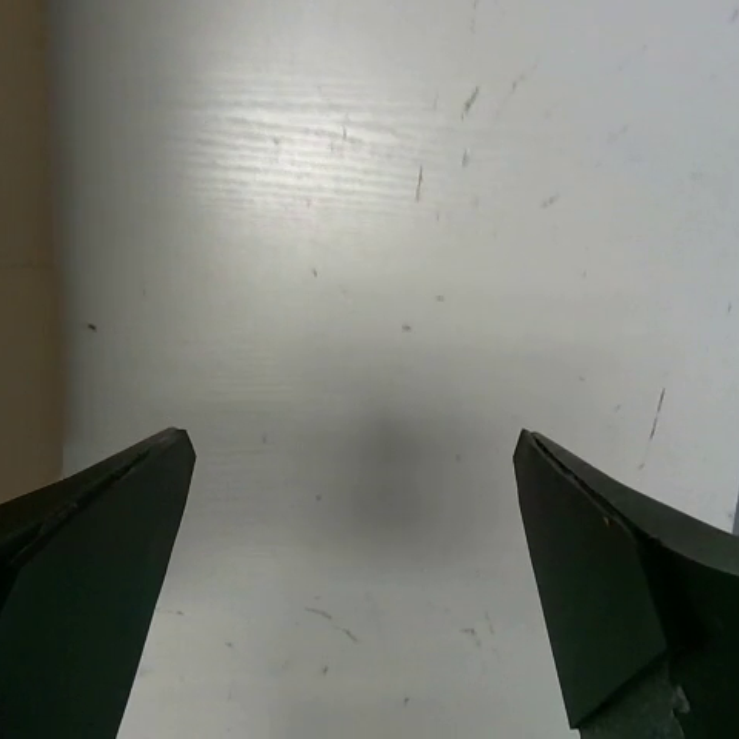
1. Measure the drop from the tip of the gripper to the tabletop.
The tips are 15.6 cm up.
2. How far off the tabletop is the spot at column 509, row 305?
Its height is 0.0 cm.
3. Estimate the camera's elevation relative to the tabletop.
It's 29.8 cm up.
